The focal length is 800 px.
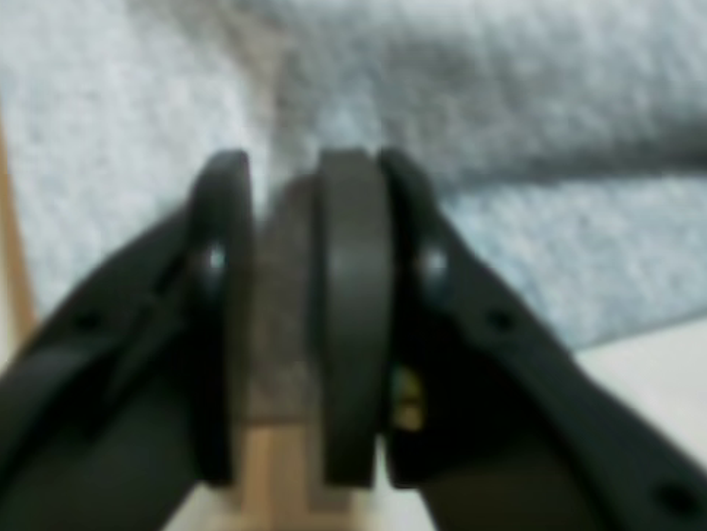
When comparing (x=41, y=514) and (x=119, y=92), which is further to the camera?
(x=119, y=92)

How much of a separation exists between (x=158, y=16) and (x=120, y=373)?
0.065 meters

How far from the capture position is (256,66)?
116 mm

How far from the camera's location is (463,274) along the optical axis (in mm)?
92

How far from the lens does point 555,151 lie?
0.108 metres

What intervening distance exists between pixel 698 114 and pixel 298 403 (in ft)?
0.215

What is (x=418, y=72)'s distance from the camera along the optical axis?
0.109 meters

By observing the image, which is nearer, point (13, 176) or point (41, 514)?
point (41, 514)

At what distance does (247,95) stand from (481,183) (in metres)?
0.037

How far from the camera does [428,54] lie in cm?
10.8

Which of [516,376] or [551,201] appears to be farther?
[551,201]

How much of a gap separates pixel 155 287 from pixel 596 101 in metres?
0.061

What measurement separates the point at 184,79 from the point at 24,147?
26 mm

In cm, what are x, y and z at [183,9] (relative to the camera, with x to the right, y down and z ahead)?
(-2.6, -3.9, 11.8)

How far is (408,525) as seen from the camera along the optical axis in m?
0.122

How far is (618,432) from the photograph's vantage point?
0.070 m

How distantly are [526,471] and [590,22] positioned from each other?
60 mm

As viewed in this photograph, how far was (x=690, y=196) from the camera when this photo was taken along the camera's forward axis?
0.110 meters

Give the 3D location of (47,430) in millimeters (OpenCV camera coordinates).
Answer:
(-27, 14, 68)

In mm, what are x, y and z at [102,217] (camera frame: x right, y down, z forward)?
(-37, -7, 116)

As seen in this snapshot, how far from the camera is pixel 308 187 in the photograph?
0.114 metres
